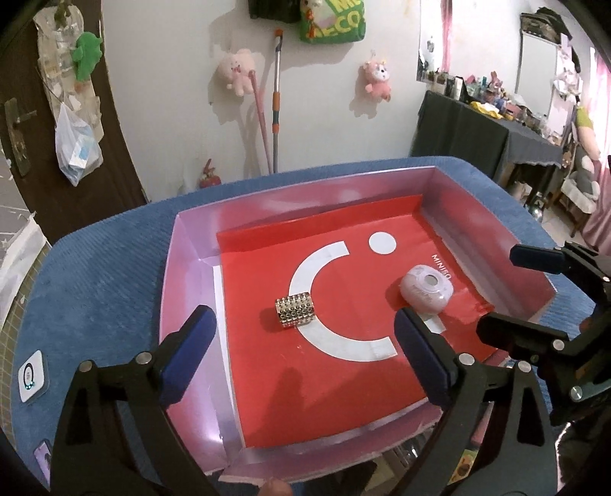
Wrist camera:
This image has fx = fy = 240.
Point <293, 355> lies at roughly 7.1 in from the camera.
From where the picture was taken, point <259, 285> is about 9.0 in away.
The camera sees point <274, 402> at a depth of 5.9 in.
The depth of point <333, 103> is 45.1 in.
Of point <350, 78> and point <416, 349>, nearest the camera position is point <416, 349>.
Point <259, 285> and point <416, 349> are 6.8 in apart.
